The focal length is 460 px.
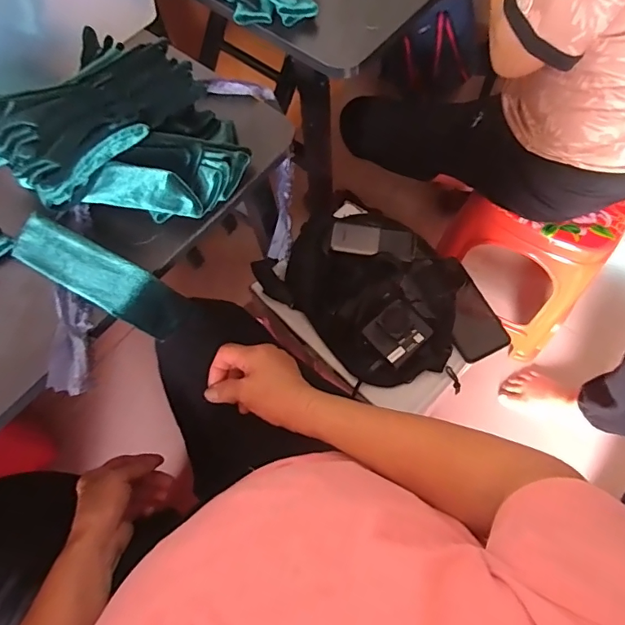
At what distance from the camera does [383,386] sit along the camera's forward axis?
0.658 metres

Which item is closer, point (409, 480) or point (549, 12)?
point (409, 480)

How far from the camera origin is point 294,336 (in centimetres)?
70.5

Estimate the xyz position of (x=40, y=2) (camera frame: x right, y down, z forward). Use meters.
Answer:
(-0.262, -0.305, 0.469)

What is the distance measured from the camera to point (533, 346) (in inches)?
42.18

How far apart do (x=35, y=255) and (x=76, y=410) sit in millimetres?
794

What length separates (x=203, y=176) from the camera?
1.381 feet

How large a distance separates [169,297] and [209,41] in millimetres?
541

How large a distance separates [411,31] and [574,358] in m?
0.994

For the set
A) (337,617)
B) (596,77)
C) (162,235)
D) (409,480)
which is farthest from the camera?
(596,77)

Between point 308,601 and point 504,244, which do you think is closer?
point 308,601

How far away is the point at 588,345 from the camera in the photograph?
1.142 metres

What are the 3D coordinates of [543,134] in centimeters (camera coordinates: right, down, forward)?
(32.7, -25.0, 60.6)

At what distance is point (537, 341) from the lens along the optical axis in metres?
1.061

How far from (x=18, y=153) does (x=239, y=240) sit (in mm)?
996

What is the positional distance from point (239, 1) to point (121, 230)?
0.310 meters

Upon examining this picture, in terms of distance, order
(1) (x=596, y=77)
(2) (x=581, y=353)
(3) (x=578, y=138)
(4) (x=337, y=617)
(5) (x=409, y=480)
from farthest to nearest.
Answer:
(2) (x=581, y=353) → (3) (x=578, y=138) → (1) (x=596, y=77) → (5) (x=409, y=480) → (4) (x=337, y=617)

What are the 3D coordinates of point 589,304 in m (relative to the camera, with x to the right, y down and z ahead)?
(0.743, -0.024, 1.161)

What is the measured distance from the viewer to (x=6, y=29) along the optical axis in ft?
1.500

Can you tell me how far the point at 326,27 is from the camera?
55.6 cm

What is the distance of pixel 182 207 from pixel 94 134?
3.54 inches

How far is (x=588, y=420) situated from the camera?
943 mm
